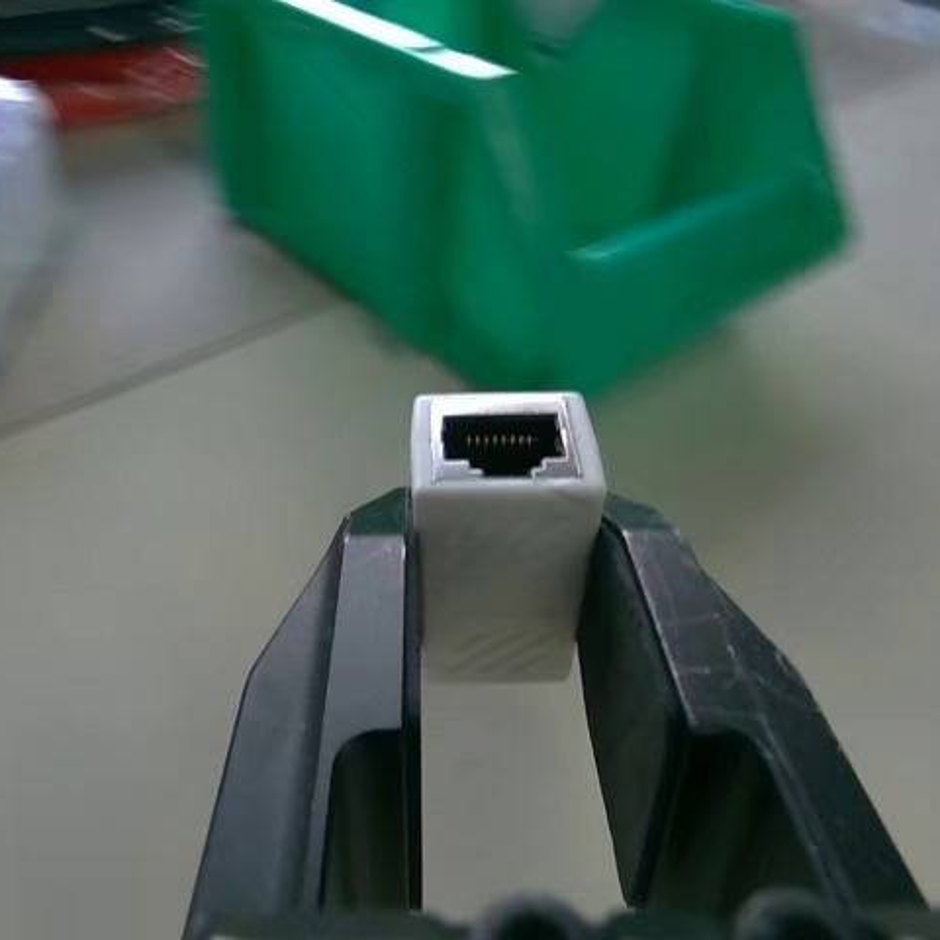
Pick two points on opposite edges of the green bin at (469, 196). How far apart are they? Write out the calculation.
Real size ≈ 17.8 cm
Opposite edges: (228, 196), (839, 196)
Size in pixels = 839 − 228 = 611 px
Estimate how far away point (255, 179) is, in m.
0.232
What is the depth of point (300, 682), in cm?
6.5
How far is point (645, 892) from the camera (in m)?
0.066
